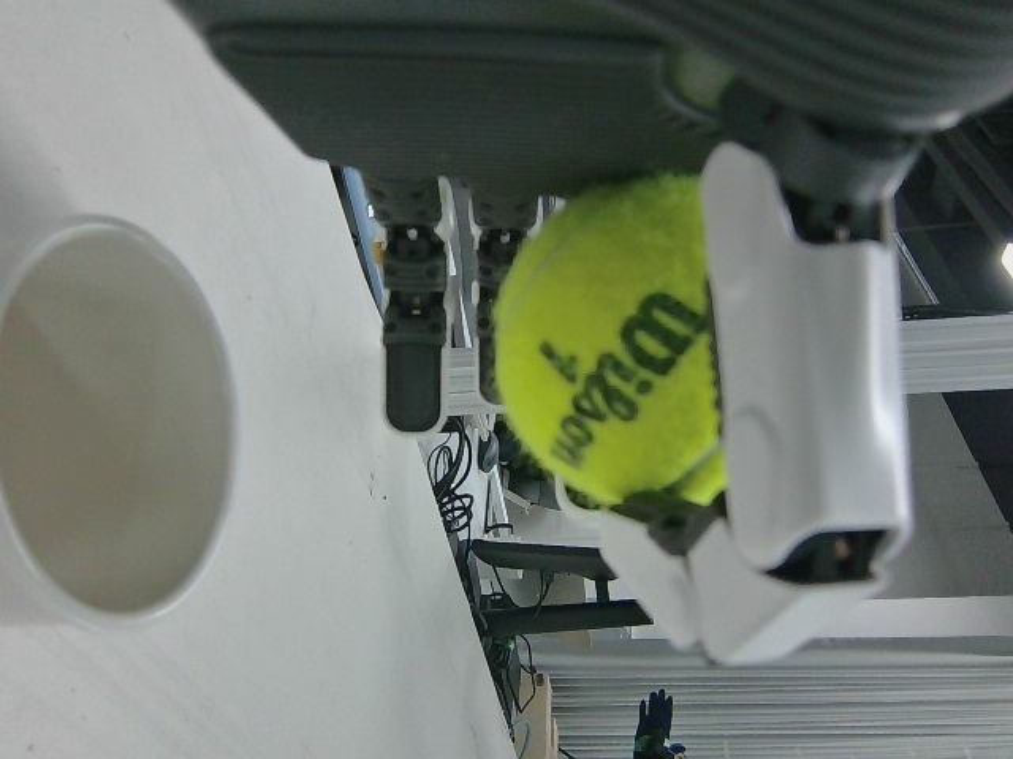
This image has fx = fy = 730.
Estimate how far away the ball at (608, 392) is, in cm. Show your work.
Physical size ~ 5.1 cm
Edge pixels: (590, 190), (618, 504)
Size in pixels = sqrt((618 - 590)**2 + (504 - 190)**2) = 315 px
Depth = focal length * physical size / size in pixels = 730 * 5.1 / 315 = 11.8 cm
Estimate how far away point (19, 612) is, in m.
0.145
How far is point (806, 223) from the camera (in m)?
0.076
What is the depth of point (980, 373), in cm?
60.5
